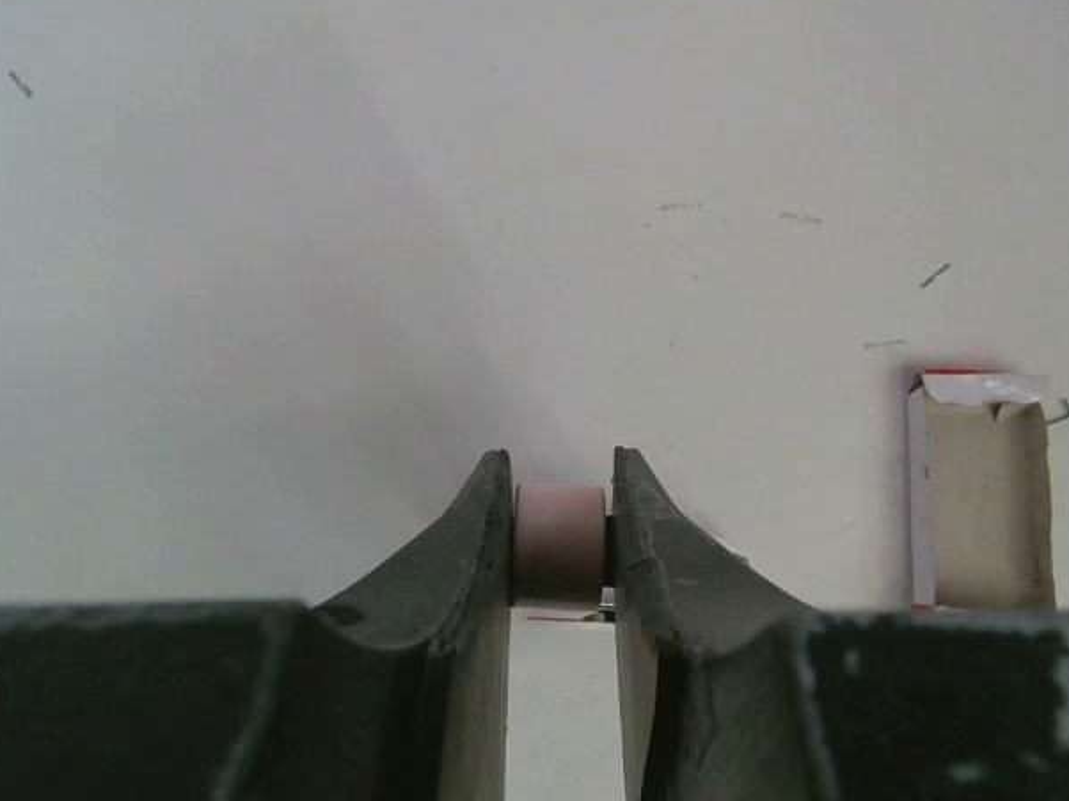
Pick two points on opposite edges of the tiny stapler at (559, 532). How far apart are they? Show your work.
Actual span: about 2.0 cm
Edge pixels: (559, 485), (559, 608)
Span in the image = 608 - 485 = 123 px
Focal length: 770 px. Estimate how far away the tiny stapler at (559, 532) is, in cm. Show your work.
Depth = focal length * actual span / span in the image = 770 * 2.0 / 123 = 12.5 cm
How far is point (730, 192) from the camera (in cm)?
24.9
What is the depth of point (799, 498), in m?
0.222
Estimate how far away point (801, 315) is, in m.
0.238
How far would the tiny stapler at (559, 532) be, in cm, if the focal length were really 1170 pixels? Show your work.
Depth = focal length * actual span / span in the image = 1170 * 2.0 / 123 = 19.0 cm
